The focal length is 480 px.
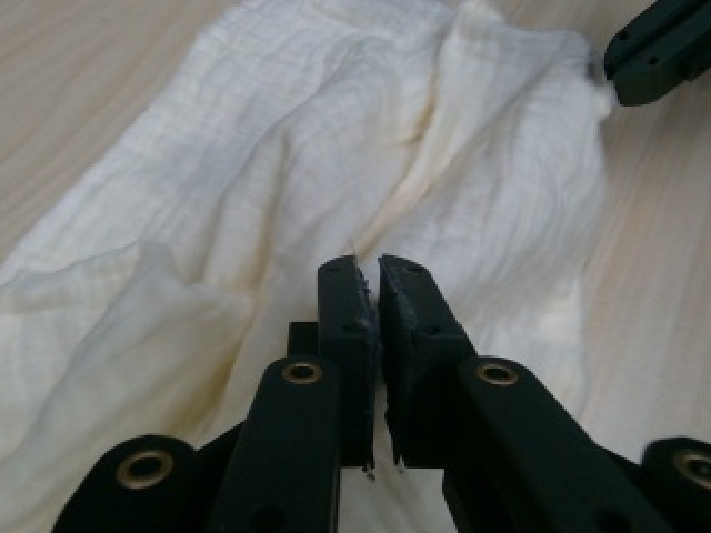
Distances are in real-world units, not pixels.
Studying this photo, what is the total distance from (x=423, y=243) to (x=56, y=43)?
20.9 centimetres

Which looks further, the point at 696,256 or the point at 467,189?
the point at 696,256

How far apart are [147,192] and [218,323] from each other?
0.079 meters

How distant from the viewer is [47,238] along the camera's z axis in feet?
0.546

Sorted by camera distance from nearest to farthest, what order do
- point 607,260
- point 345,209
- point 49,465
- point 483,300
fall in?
point 49,465, point 483,300, point 345,209, point 607,260

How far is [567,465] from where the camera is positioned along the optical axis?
0.054 meters

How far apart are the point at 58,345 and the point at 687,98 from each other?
0.951 feet

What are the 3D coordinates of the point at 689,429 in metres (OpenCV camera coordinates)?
(0.106, 0.052, 0.158)

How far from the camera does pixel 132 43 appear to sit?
22.3 centimetres

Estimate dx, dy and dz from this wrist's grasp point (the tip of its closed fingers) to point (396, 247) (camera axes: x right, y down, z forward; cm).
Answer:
(0.7, -1.2, 0.9)

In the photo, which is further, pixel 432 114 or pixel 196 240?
pixel 432 114

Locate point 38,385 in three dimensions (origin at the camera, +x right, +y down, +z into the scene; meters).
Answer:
(-0.098, 0.037, 0.143)

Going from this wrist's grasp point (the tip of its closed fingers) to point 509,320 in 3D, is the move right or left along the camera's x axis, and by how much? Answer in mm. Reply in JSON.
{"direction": "right", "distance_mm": 45}

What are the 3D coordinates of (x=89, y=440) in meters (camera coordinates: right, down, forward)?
(-0.058, 0.038, 0.102)

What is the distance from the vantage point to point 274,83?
21.7cm

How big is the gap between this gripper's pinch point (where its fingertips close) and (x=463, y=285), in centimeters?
2.5

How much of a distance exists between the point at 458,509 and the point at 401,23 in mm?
237

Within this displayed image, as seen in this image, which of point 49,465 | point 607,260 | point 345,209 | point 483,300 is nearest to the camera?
point 49,465

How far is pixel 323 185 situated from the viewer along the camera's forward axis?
15.3 cm

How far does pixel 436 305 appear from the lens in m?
0.084

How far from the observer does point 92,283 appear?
16.0cm

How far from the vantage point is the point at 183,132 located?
198 millimetres

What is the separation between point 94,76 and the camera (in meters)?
0.210

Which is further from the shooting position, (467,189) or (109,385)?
(467,189)

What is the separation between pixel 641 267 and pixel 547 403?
5.83 inches

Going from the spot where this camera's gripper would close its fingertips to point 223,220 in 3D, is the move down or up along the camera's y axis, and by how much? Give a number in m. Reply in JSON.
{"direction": "up", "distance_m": 0.023}

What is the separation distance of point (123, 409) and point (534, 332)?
0.124m
